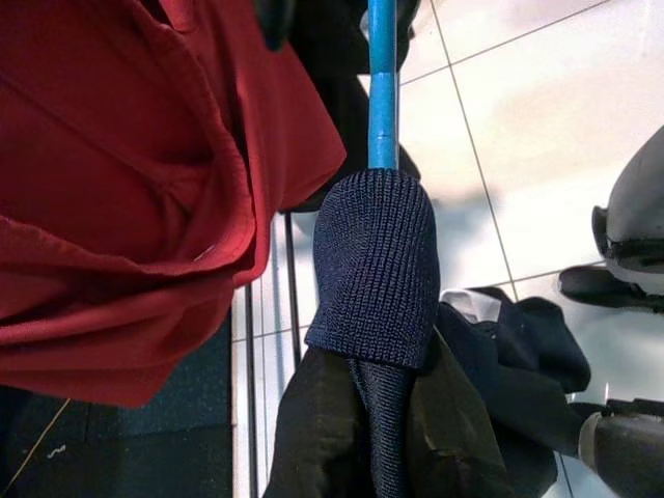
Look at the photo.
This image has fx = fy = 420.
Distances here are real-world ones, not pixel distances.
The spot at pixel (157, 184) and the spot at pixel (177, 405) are 84cm apart.
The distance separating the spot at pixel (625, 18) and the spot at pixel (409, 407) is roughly 112cm.
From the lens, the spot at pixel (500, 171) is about 86cm away.
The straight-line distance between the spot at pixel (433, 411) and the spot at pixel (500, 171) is 88cm.
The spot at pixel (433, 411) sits 6cm from the camera.
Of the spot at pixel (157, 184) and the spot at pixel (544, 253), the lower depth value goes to the spot at pixel (157, 184).
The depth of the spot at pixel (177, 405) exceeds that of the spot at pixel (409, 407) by 94cm.
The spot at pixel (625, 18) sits 88cm from the camera.
